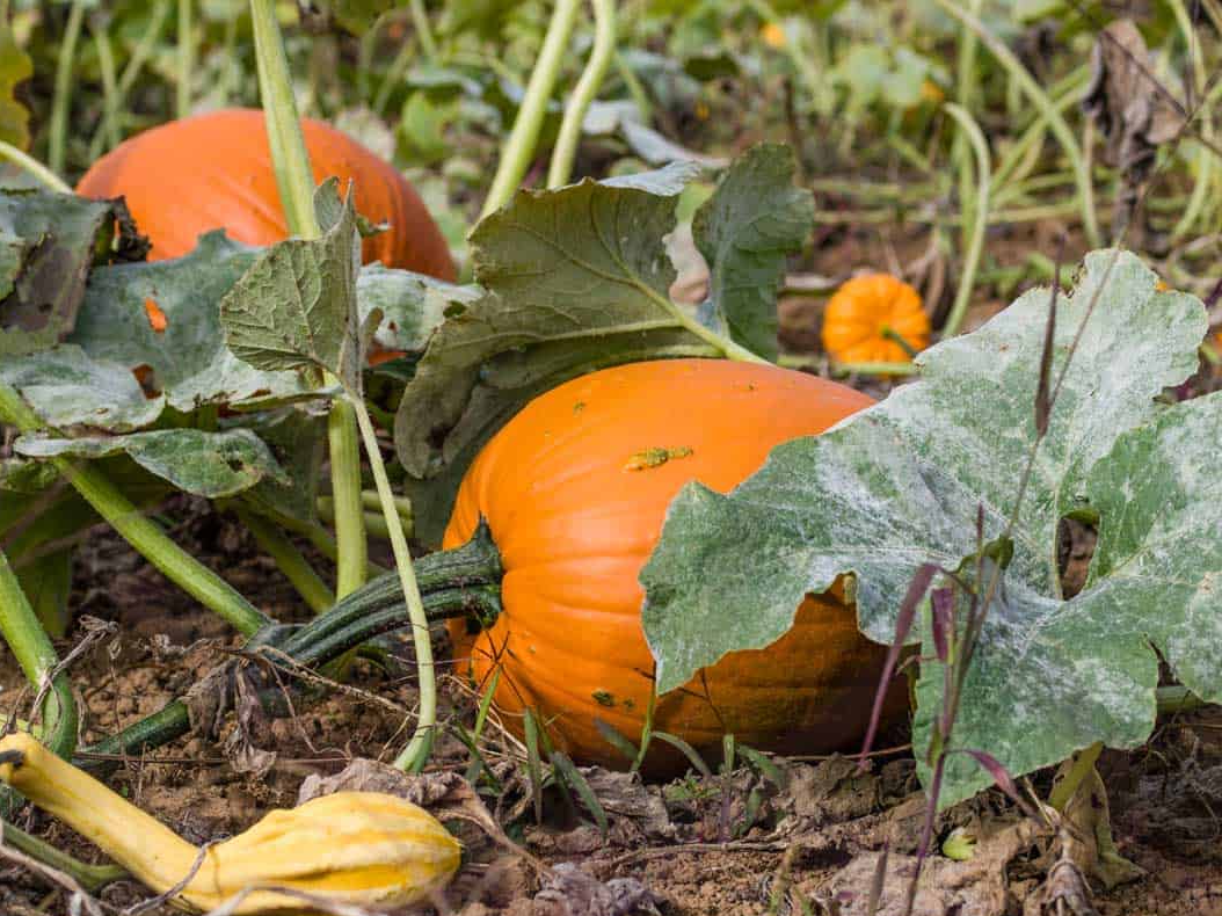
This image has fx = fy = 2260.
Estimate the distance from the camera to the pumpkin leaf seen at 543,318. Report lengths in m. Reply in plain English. Looks like 1.46 m.
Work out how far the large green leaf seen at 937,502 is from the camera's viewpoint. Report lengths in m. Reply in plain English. The camera is 1.23 m from the large green leaf seen at 937,502.
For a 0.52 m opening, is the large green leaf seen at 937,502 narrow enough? yes
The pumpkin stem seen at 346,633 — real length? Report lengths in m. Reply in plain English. It measures roughly 0.28 m.
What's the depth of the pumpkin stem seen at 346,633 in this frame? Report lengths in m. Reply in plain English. 1.33 m from the camera.
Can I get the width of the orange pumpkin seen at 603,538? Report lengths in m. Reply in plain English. Maybe 0.28 m.
